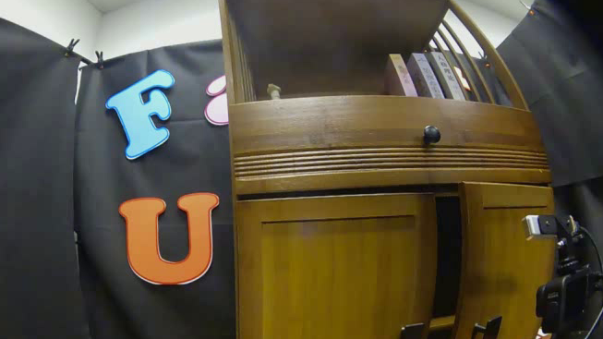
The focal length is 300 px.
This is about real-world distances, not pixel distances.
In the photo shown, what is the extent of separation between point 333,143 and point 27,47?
0.95m

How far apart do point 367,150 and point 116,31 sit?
1571 millimetres

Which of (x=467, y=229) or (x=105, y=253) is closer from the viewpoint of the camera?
(x=467, y=229)

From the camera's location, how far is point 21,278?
0.42m

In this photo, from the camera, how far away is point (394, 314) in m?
0.33

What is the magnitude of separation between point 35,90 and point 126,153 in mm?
381

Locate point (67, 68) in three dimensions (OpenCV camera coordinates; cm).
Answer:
(-72.6, -44.7, 72.1)

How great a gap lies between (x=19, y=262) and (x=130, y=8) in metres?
1.64

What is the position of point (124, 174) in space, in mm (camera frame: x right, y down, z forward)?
(-516, -2, 760)

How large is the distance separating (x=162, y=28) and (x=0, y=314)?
1.49m

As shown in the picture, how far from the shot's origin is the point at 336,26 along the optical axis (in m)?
0.71

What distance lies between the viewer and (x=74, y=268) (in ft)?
1.97

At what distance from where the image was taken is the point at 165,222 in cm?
73.5

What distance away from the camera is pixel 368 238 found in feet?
1.14

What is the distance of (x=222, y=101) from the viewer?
85.0cm

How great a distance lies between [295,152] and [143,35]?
53.20 inches

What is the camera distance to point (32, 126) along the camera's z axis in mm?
562

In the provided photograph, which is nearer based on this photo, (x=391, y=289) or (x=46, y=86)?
(x=391, y=289)

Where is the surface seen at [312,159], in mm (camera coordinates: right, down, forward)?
(14, -14, 353)

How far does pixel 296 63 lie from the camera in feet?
2.75

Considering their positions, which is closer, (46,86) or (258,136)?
(258,136)
